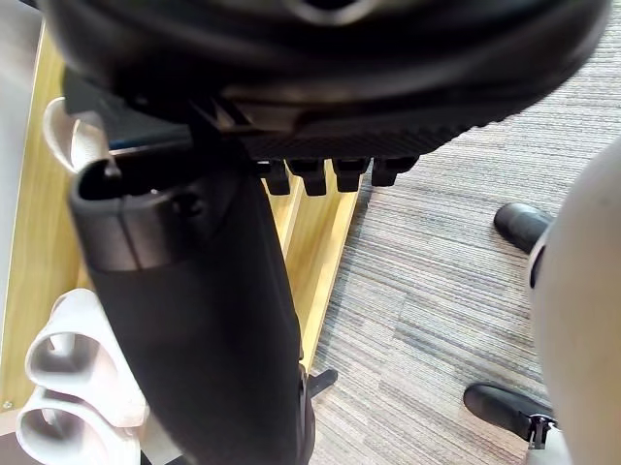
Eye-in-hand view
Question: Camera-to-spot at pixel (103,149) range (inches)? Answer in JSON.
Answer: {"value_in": 10.6}

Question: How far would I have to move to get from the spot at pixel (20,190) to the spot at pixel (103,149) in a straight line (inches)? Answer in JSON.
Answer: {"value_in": 6.3}

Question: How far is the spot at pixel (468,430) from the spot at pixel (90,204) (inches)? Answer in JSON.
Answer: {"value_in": 26.3}

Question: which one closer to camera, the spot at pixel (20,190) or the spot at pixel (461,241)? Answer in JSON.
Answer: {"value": "spot at pixel (20,190)"}

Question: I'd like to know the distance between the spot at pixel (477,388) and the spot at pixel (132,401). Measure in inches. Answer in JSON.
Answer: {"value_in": 20.7}

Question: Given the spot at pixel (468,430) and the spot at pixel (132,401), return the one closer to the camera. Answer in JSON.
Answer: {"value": "spot at pixel (132,401)"}

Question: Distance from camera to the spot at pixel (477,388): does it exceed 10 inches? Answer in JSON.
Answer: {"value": true}

